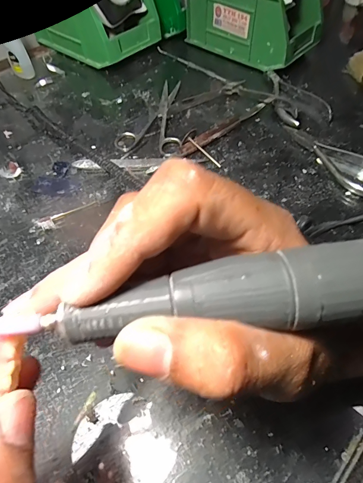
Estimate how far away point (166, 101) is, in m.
0.380
